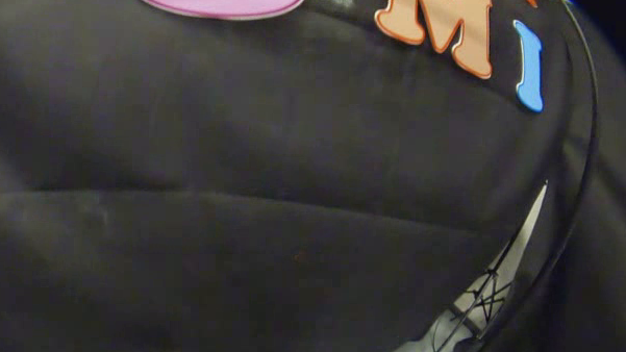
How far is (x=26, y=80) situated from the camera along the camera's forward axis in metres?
0.288

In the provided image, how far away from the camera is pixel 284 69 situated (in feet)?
1.460

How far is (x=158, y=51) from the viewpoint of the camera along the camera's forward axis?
36.5 cm

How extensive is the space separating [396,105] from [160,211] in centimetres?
41.1

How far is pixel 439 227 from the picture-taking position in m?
0.617

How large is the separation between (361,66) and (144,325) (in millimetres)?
576

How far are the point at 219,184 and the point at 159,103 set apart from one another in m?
0.144

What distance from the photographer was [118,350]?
41.2 centimetres

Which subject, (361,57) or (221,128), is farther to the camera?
(361,57)

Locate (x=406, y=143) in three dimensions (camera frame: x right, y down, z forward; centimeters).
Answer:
(16.4, -6.9, 55.8)

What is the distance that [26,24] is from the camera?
268 millimetres

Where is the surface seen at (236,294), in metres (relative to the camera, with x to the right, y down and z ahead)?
(-0.114, 0.211, 0.485)

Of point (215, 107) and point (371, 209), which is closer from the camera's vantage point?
point (215, 107)

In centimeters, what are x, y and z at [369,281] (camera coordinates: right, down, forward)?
(11.6, 21.3, 59.9)

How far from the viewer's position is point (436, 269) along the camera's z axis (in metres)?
0.682

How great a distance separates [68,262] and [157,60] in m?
0.332

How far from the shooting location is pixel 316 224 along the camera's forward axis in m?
0.511

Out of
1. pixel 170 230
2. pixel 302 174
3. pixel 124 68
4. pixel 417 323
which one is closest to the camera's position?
pixel 124 68

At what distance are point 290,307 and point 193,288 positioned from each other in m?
0.191

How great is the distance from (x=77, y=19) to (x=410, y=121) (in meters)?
0.513

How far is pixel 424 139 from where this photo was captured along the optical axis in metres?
0.562

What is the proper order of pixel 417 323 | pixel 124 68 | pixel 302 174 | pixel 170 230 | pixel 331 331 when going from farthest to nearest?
pixel 417 323 → pixel 331 331 → pixel 302 174 → pixel 170 230 → pixel 124 68
